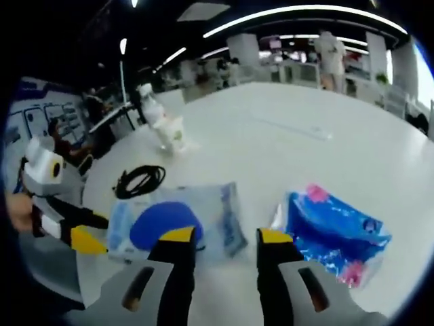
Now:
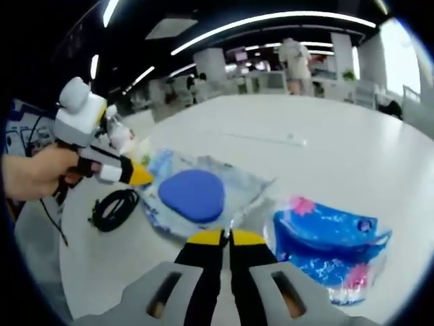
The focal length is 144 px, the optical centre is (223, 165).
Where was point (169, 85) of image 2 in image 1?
[201, 67]
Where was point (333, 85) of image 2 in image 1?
[366, 85]
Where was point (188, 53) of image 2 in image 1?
[221, 37]
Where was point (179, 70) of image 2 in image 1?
[211, 52]
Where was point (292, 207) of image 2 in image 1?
[307, 193]
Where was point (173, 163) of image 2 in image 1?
moved
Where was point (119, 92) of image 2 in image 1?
[149, 71]
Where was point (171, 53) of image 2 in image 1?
[204, 36]
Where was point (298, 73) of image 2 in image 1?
[331, 68]
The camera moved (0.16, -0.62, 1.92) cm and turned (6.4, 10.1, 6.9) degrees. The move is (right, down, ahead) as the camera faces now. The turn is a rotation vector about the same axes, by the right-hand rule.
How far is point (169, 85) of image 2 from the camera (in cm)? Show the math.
In image 1: (201, 67)
Lens distortion: too large to triangulate
Depth ≈ 426.1 cm
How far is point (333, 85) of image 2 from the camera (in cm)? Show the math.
In image 1: (366, 85)
Lens distortion: too large to triangulate
Depth ≈ 175.6 cm
